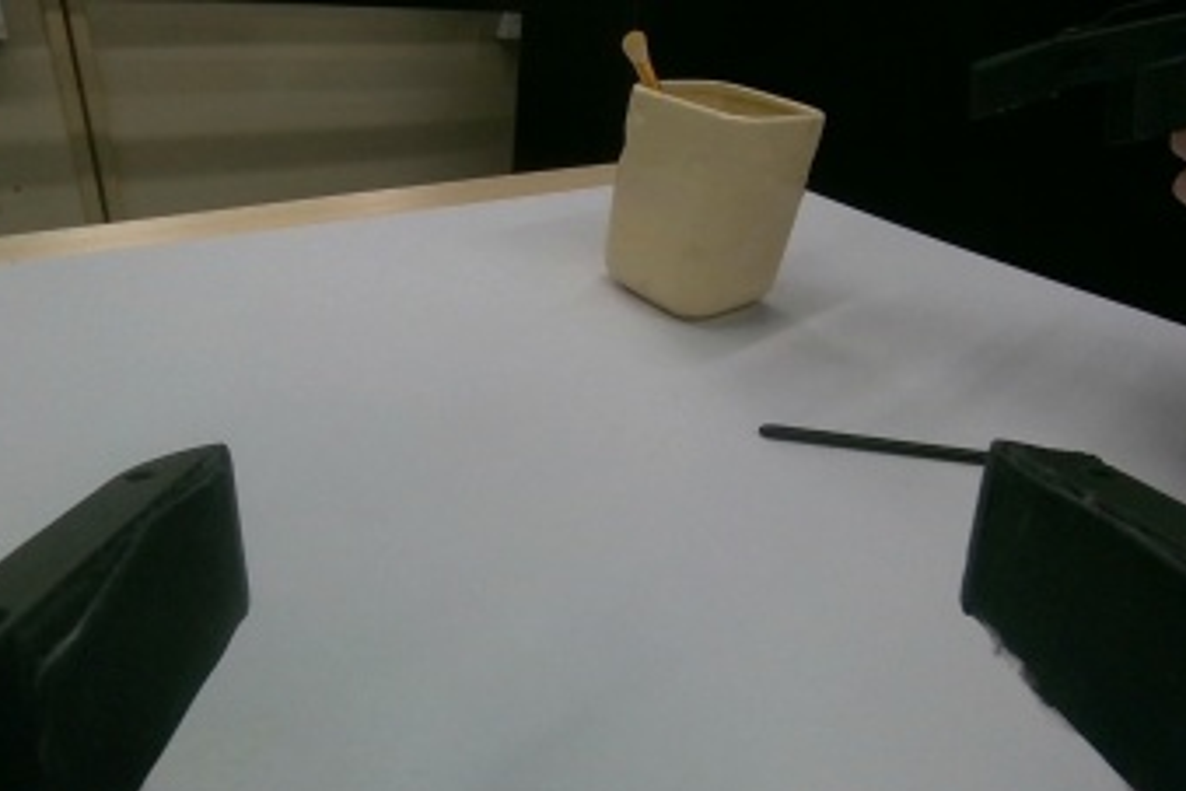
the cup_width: 9.6 cm
